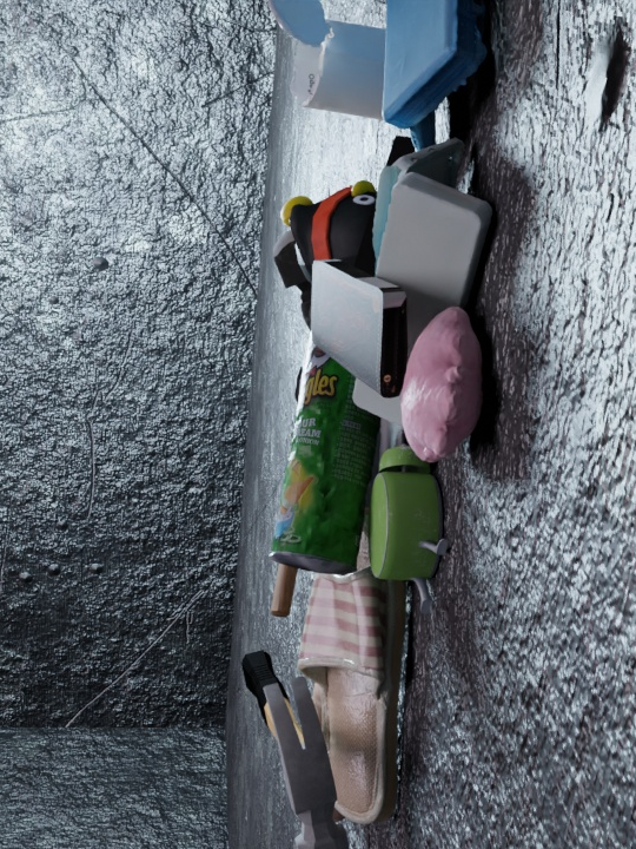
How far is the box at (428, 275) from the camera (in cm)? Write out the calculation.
Edges: (443, 141), (397, 424)
Physical size across the view ≈ 20.6 cm
Size in the image = √((443 - 397)² + (424 - 141)²) = 287 px
Focal length ≈ 1080 px
Distance = focal length × physical size / size in the image = 1080 × 20.6 / 287 = 77.5 cm
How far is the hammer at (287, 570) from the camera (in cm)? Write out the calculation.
Edges: (306, 368), (275, 616)
Physical size across the view ≈ 28.1 cm
Size in the image = √((306 - 275)² + (616 - 368)²) = 250 px
Distance = focal length × physical size / size in the image = 1080 × 28.1 / 250 = 121.4 cm
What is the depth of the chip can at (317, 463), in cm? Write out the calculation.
Edges: (342, 366), (306, 570)
Physical size across the view ≈ 16.7 cm
Size in the image = √((342 - 306)² + (570 - 366)²) = 207 px
Distance = focal length × physical size / size in the image = 1080 × 16.7 / 207 = 87.1 cm
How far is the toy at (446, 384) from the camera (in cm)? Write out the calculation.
Edges: (441, 311), (441, 459)
Physical size across the view ≈ 9.4 cm
Size in the image = 459 - 311 = 148 px
Distance = focal length × physical size / size in the image = 1080 × 9.4 / 148 = 68.6 cm
